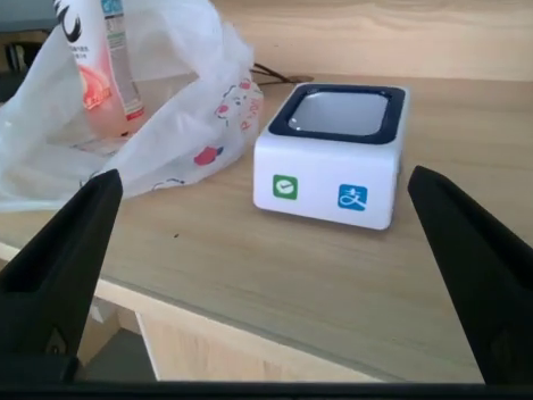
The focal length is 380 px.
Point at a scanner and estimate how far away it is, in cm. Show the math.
Location: (334, 156)
Edge pixels: (257, 140), (400, 160)
Apparent size = sqrt((400 - 257)^2 + (160 - 140)^2) = 144 px
Real size ≈ 9.7 cm
Depth = focal length * real size / apparent size = 380 * 9.7 / 144 = 25.6 cm
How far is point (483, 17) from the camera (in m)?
0.50
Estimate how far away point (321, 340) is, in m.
0.20
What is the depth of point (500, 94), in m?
0.48
